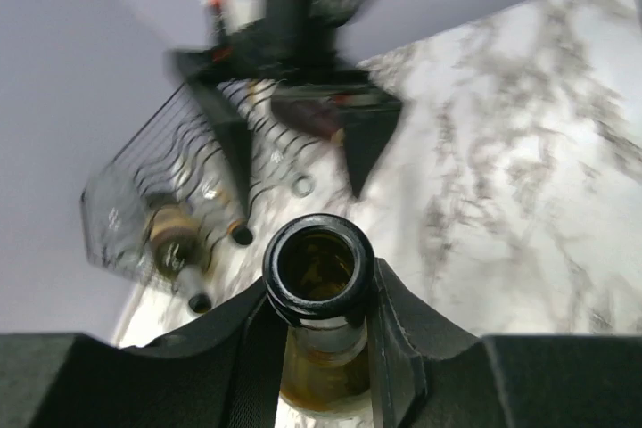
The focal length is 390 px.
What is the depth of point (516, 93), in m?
0.441
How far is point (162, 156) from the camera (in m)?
0.654
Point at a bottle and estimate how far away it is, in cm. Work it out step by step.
Location: (176, 247)
Opposite edges: (153, 259), (202, 248)
Size in the image = √((202 − 153)² + (259 − 248)²) = 50 px
Actual size ≈ 6.6 cm
Depth = focal length × actual size ÷ size in the image = 390 × 6.6 ÷ 50 = 51.5 cm
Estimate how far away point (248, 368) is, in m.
0.083
